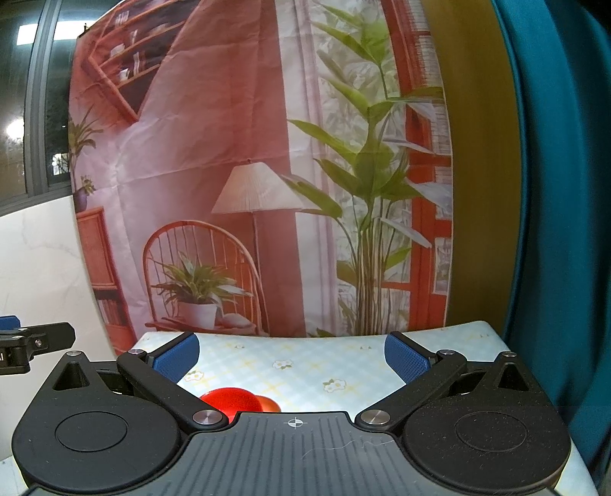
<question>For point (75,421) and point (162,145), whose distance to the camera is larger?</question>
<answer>point (162,145)</answer>
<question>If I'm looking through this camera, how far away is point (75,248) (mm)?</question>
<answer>970</answer>
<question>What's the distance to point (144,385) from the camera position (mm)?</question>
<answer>66</answer>
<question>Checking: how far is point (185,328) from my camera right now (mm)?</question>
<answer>890</answer>
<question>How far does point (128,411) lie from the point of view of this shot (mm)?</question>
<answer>53</answer>
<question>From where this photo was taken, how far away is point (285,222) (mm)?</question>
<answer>709</answer>
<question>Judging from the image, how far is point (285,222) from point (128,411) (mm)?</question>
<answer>673</answer>
